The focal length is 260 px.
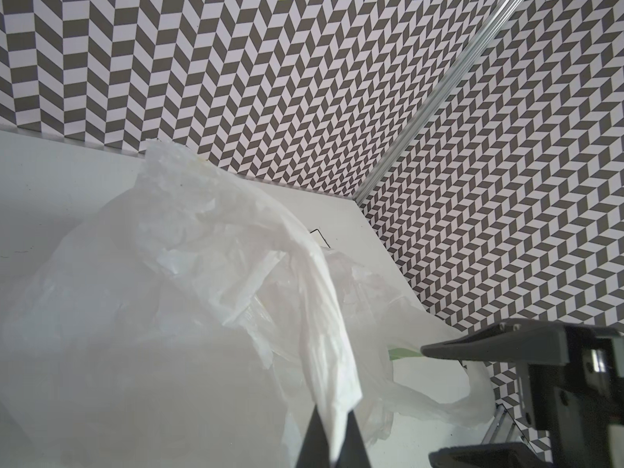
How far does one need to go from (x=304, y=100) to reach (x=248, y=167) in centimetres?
19.5

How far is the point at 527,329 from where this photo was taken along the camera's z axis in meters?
0.149

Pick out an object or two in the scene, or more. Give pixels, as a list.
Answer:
- plastic bag [165, 303]

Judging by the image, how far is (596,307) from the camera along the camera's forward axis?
0.536 m

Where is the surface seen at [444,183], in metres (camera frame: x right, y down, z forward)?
(0.388, -0.136, 0.764)

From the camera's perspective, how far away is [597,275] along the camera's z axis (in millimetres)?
538

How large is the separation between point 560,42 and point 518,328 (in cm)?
77.5

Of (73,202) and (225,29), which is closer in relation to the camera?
(73,202)

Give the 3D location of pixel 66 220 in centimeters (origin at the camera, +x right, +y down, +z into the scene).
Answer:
(-32.4, -1.5, 36.1)

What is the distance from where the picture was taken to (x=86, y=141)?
46.9 centimetres

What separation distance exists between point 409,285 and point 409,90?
509 mm

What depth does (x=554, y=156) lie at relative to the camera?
1.962 ft

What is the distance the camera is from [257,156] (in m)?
0.651

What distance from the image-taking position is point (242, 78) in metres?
0.515

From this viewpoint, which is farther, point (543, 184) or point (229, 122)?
point (543, 184)

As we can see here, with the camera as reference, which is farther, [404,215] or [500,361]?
[404,215]

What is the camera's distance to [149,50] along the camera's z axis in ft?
1.399

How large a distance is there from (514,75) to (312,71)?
20.17 inches
